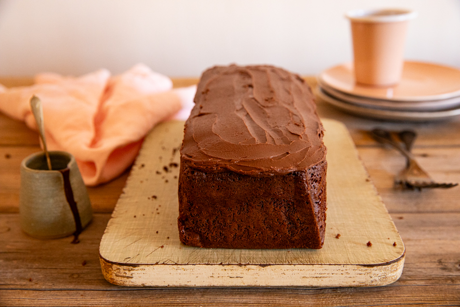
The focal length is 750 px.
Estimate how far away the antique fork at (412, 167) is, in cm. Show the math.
Edge pixels: (371, 131), (457, 184)
True size: about 9.2 cm
Apparent size = sqrt((457 - 371)^2 + (184 - 131)^2) = 101 px
Depth = focal length * true size / apparent size = 750 * 9.2 / 101 = 68.3 cm
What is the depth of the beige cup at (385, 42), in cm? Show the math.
Edge pixels: (381, 8), (381, 86)
True size: about 7.9 cm
Apparent size = 86 - 8 = 78 px
Depth = focal length * true size / apparent size = 750 * 7.9 / 78 = 76.0 cm
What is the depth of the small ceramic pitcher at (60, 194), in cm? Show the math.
Edge pixels: (55, 150), (55, 238)
True size: about 6.9 cm
Apparent size = 238 - 150 = 88 px
Depth = focal length * true size / apparent size = 750 * 6.9 / 88 = 58.8 cm
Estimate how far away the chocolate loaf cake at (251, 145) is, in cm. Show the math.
Edge pixels: (251, 65), (251, 248)
True size: about 13.6 cm
Apparent size = 248 - 65 = 183 px
Depth = focal length * true size / apparent size = 750 * 13.6 / 183 = 55.7 cm
